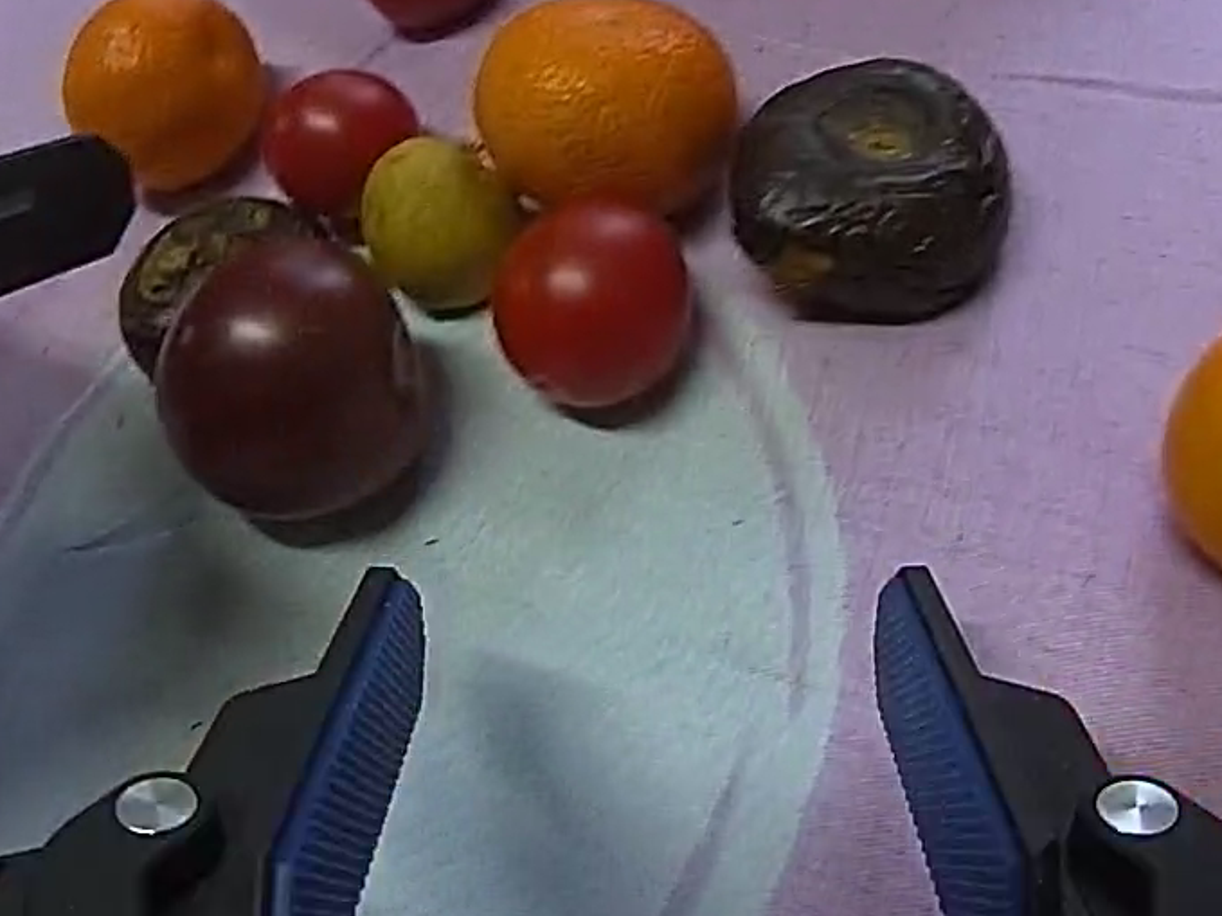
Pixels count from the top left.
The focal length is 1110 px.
Suppose a light puff of air blows the red tomato at pixel (591, 301) slightly toward the camera's right. Do the red tomato at pixel (591, 301) and the brown round fruit at pixel (290, 375) end up closer together or further apart?
Further apart
As the camera sees it, on which side, left or right, is the red tomato at pixel (591, 301) free to be touched without a sideways swipe also catching the brown round fruit at pixel (290, 375)?
Right
